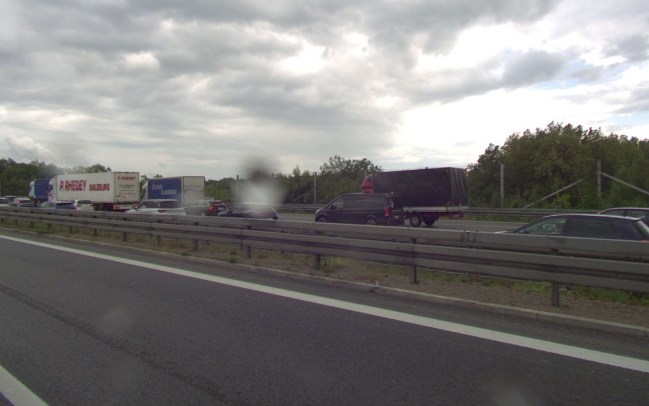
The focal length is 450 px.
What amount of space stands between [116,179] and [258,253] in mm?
31300

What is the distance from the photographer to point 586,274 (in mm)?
5267

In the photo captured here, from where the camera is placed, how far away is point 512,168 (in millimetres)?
57334

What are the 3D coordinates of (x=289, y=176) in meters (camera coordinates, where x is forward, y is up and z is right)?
(59.55, 3.55, -4.67)

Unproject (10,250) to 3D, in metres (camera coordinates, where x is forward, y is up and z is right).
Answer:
(11.56, -1.23, -8.32)

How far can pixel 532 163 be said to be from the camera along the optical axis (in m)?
55.7

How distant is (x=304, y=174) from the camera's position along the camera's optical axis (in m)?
58.3

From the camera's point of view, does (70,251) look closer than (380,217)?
Yes

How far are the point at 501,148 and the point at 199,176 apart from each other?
4845 centimetres

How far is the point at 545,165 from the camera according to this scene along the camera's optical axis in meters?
53.4

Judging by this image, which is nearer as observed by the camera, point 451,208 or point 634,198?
point 451,208

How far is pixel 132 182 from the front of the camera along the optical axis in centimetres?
4191

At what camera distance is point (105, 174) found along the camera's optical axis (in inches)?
1642

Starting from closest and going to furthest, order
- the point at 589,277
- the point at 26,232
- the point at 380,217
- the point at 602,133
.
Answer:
the point at 589,277, the point at 26,232, the point at 380,217, the point at 602,133

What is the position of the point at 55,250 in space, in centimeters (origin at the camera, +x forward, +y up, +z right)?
(1157, -123, -709)

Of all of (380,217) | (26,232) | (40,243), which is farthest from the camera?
(380,217)

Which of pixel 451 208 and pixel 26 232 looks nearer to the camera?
pixel 26 232

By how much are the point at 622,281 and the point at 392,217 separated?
56.7 ft

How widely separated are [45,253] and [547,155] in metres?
57.5

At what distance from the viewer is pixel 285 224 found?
28.7 feet

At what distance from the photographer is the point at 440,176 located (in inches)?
960

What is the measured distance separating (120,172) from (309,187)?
19.8 metres

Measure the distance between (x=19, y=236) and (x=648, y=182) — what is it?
42787 mm
